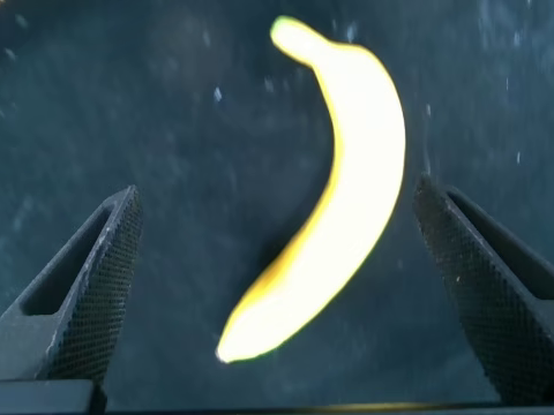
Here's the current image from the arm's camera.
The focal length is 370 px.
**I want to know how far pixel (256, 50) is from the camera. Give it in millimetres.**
196 mm

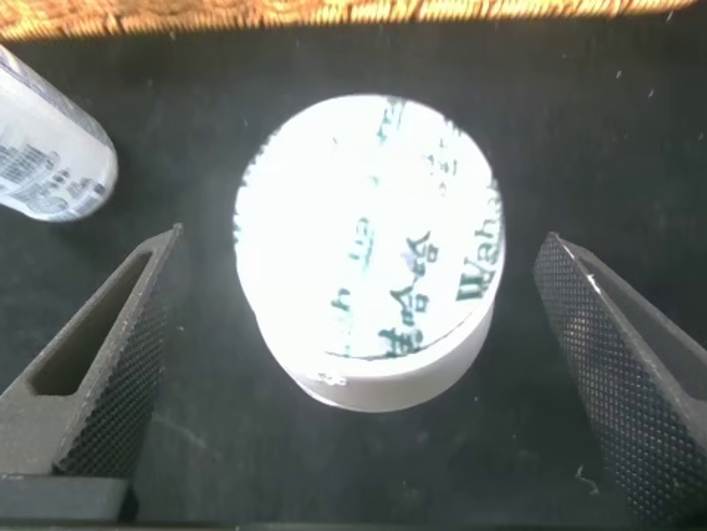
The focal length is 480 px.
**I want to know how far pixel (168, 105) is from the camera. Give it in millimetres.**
214 mm

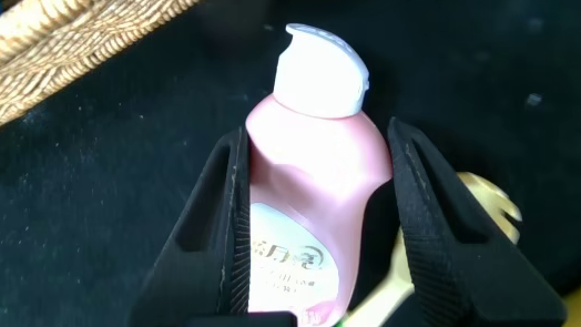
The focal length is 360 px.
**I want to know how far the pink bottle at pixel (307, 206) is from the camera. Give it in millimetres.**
116 mm

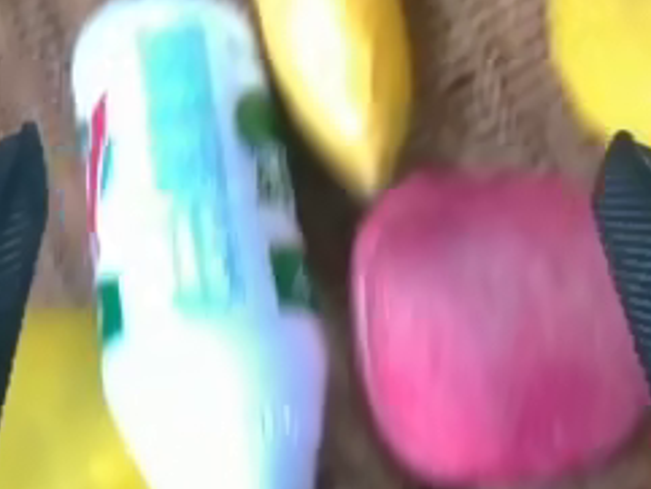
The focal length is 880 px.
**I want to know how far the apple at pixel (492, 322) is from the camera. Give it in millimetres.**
175 mm

